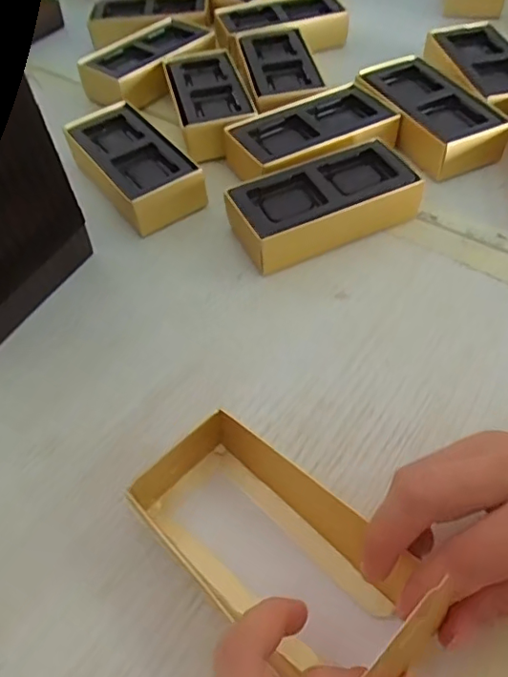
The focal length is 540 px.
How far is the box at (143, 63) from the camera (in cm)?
48.5
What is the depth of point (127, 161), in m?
0.373
